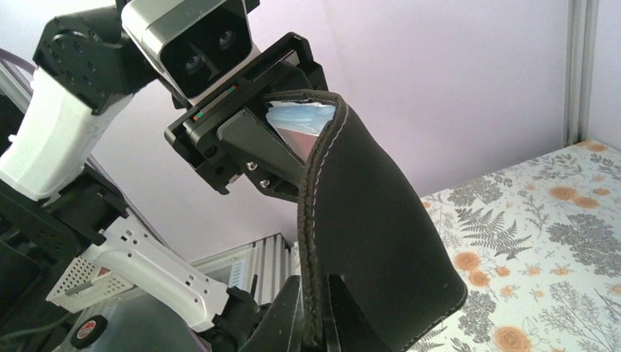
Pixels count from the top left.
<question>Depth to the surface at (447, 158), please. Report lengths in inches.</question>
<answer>28.7 inches</answer>
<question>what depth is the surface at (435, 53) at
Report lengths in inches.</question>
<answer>23.9 inches</answer>
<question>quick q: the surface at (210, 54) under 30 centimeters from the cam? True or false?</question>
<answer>True</answer>
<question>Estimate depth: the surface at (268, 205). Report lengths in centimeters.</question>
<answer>77.1 centimeters</answer>
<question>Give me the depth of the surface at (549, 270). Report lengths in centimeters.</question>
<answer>48.6 centimeters</answer>
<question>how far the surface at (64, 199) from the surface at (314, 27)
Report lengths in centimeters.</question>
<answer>46.7 centimeters</answer>
